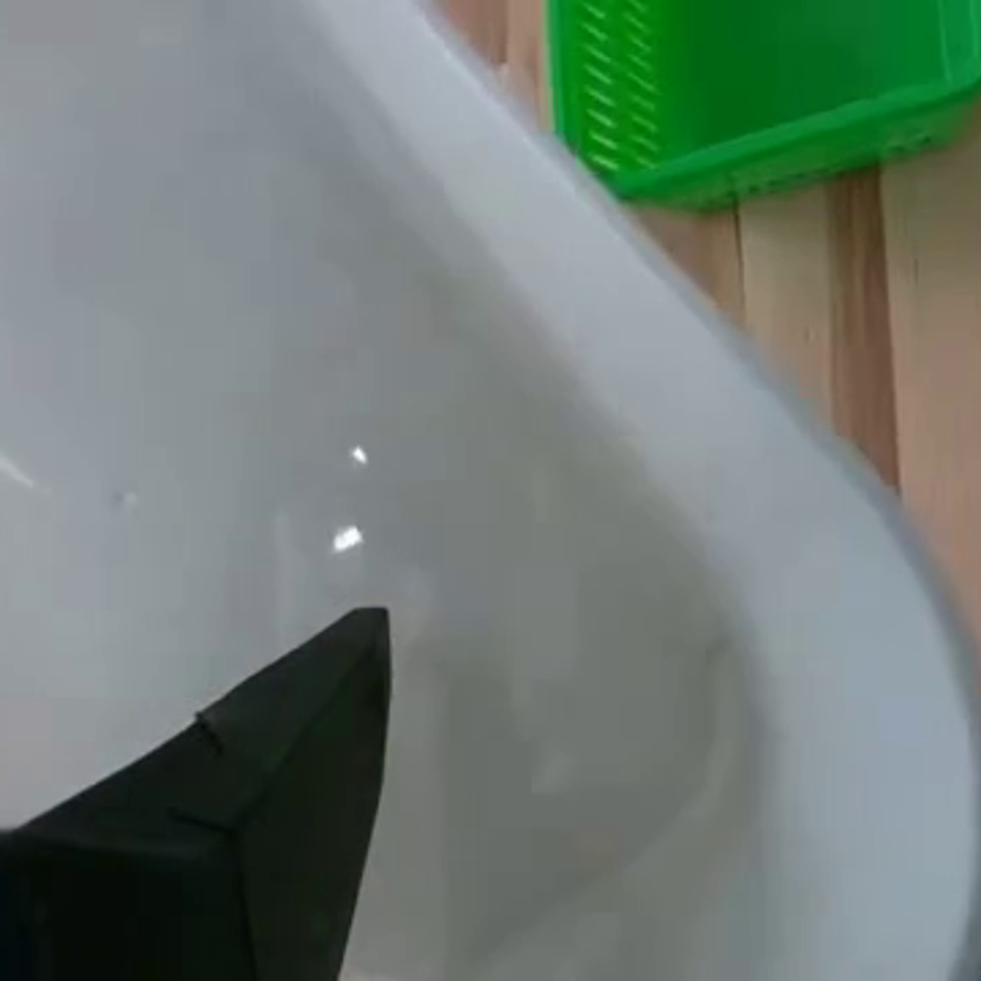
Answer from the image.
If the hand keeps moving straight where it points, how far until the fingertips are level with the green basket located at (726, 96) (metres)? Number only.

0.229

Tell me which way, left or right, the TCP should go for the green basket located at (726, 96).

right

